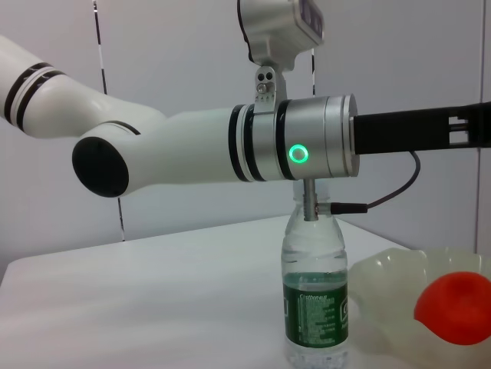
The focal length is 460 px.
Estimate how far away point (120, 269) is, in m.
0.715
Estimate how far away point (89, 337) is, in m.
0.519
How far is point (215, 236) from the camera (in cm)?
85.4
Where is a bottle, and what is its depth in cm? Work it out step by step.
Location: (314, 263)
Edges: (283, 286), (346, 286)
Size in the image = 346 - 283 = 63 px
Real size: about 5.6 cm
Distance = focal length * real size / size in the image = 460 * 5.6 / 63 = 40.9 cm
